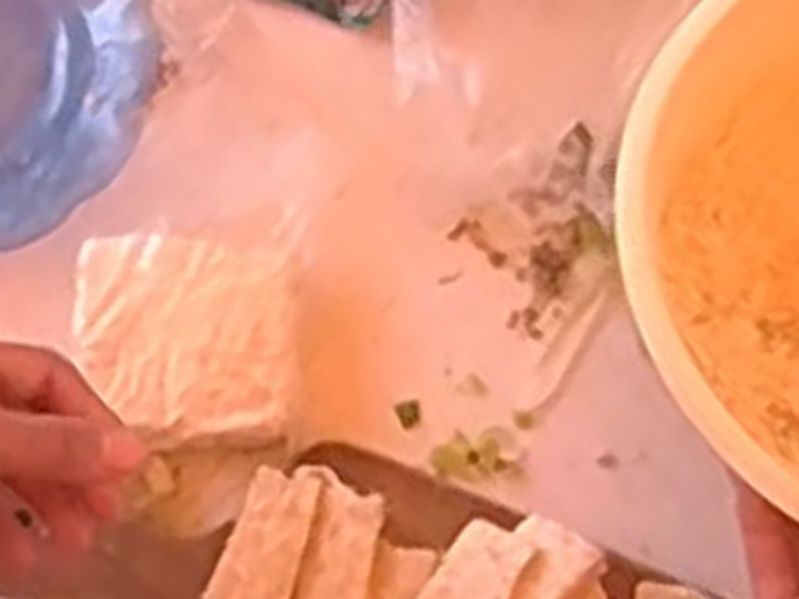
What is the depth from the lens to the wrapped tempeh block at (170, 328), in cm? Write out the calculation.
Edge pixels: (71, 341), (297, 341)
True span parallel to the image plane ≈ 9.5 cm
Span in pixels = 297 - 71 = 226 px
Focal length ≈ 1610 px
Depth = focal length · true span / span in pixels = 1610 · 9.5 / 226 = 67.7 cm
